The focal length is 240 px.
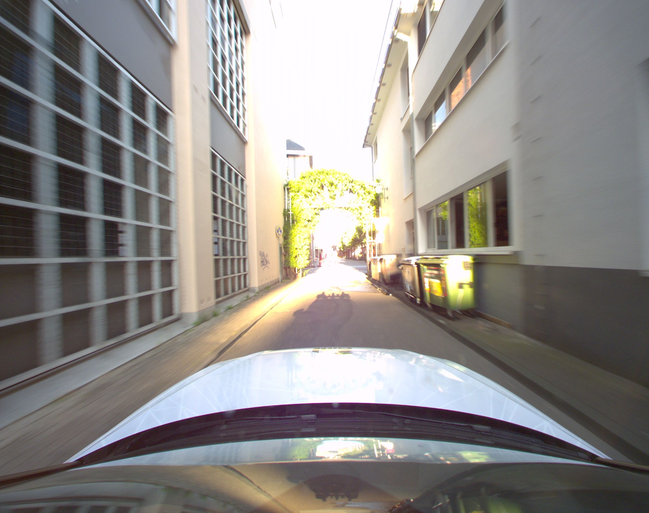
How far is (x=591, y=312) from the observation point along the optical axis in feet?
9.48

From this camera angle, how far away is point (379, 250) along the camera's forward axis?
53.0ft

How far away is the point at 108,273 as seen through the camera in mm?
3676

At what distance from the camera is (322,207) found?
1561 centimetres

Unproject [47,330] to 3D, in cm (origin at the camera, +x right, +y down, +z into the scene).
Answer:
(-326, 86, 282)

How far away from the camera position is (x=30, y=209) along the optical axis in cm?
270

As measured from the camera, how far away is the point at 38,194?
8.97ft

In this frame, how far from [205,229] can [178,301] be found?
1.69 meters

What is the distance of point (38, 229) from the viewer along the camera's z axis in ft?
9.00

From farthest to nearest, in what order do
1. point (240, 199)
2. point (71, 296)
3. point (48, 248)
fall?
point (240, 199) > point (71, 296) > point (48, 248)

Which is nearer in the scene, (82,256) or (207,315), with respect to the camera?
(82,256)

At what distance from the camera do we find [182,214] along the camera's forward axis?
206 inches

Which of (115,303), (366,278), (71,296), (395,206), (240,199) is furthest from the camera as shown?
(366,278)

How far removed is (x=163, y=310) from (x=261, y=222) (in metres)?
6.10

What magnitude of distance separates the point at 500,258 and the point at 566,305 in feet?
4.58

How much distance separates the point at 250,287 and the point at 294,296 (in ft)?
6.83

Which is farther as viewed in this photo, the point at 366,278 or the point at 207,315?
the point at 366,278

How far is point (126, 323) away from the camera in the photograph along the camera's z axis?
12.8ft

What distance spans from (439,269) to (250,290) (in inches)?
278

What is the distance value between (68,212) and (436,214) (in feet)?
27.2

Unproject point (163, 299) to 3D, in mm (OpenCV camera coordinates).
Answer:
(-3285, 873, 4830)

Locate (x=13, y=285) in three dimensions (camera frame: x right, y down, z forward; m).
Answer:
(-3.34, 0.31, 2.57)
